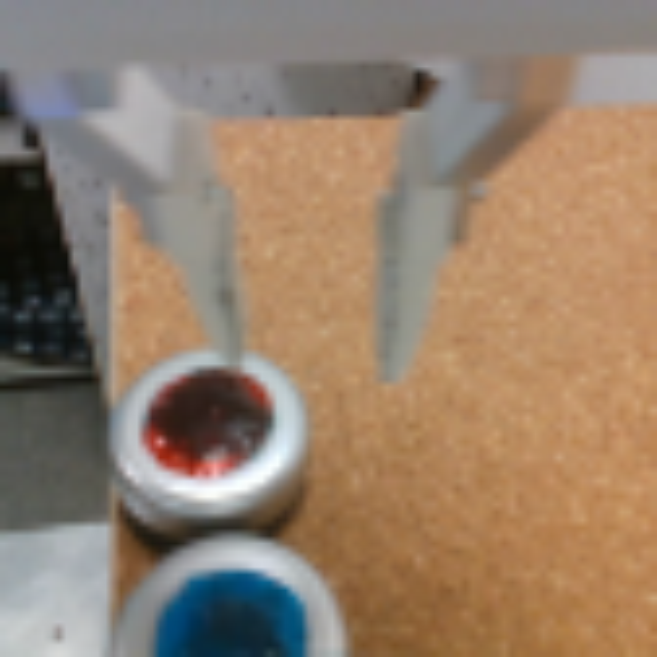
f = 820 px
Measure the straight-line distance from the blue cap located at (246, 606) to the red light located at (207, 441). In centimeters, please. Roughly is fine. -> 6 cm
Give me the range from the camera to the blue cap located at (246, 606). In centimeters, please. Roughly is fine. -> 23 cm
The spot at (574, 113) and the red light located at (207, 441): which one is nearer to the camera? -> the red light located at (207, 441)
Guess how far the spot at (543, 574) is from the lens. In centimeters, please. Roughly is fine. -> 29 cm
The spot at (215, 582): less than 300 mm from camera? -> yes
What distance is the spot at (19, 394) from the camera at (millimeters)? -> 1681 mm
